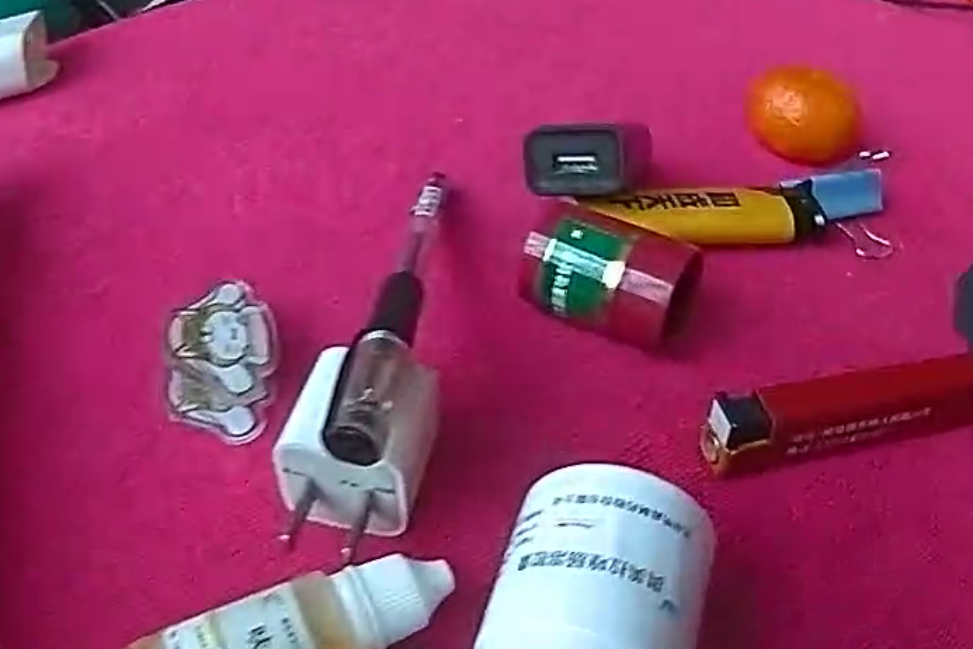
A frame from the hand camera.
In this photo, which edge of the white pill bottle at (587, 642) faces toward the tangerine at (805, 111): right or left?
right

Which direction should the white plug be pushed, toward the camera or away from the camera, so it ends up the same distance from the lens as the blue clip?
away from the camera

After exchanging the positions of the dropper bottle at (292, 628) and the blue clip, would the camera see the blue clip as the nearer of the two?
yes

Working rightmost-first in the camera view, which should be grasped before the other, the black adapter or the white plug?
the black adapter

A helper must lay a rope straight from the camera to one object. Which requires the shortest rope, the black adapter or the dropper bottle at (292, 628)?
the dropper bottle

If you swept your eyes down from the top edge of the picture, which of the white pill bottle at (587, 642) or the white plug would you come to first?
the white plug

